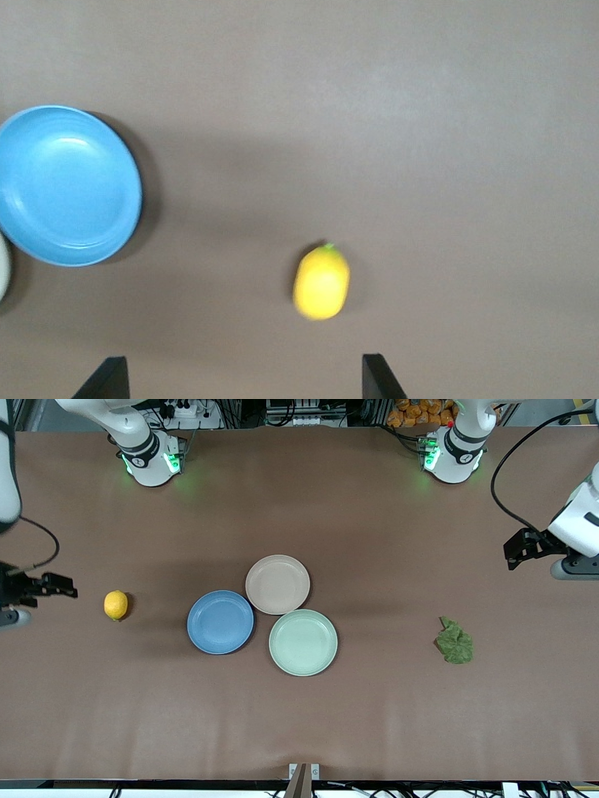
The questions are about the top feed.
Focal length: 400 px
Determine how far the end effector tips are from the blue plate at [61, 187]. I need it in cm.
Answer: 43.3 centimetres
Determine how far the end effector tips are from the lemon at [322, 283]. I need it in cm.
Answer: 27.6 centimetres
